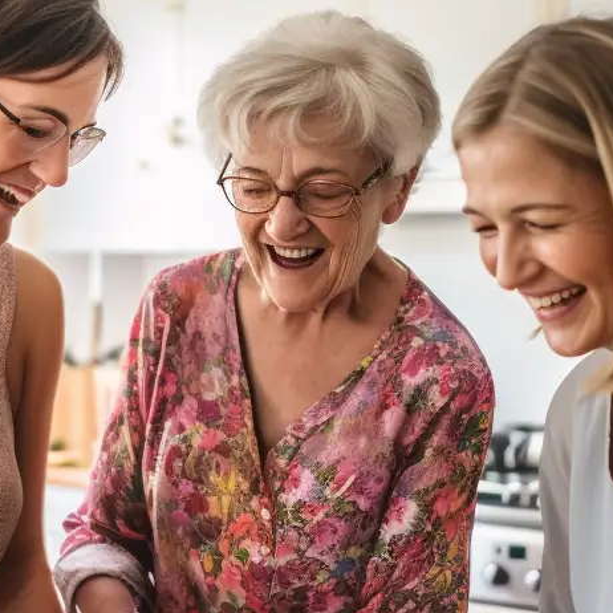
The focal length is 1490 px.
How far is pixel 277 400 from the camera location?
173 cm

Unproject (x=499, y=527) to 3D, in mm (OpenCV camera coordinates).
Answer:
(402, 458, 3065)

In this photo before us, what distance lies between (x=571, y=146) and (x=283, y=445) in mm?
549

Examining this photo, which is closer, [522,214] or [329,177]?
[522,214]

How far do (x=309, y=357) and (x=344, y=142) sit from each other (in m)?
0.27

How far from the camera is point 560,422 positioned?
4.89 feet

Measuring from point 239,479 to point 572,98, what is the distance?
0.62 metres

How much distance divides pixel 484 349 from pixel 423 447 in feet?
6.99

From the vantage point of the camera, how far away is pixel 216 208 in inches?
153

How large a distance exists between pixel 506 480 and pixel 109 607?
1798mm

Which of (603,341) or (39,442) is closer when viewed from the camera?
(603,341)

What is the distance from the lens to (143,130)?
408cm

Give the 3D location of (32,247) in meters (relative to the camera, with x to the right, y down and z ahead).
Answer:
(-0.78, -0.17, 4.26)

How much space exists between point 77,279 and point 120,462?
2.68 m

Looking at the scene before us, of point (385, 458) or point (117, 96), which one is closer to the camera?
point (385, 458)

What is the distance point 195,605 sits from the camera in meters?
1.70

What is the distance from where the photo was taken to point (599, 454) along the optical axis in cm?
142

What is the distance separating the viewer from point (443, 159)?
347 cm

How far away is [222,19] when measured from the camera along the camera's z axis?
12.8 feet

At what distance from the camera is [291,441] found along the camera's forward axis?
5.55 ft

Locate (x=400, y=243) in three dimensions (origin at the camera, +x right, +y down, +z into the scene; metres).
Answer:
(0.24, -0.16, 3.92)

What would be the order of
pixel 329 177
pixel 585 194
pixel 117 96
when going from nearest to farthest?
pixel 585 194
pixel 329 177
pixel 117 96

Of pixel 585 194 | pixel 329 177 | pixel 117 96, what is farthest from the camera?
pixel 117 96
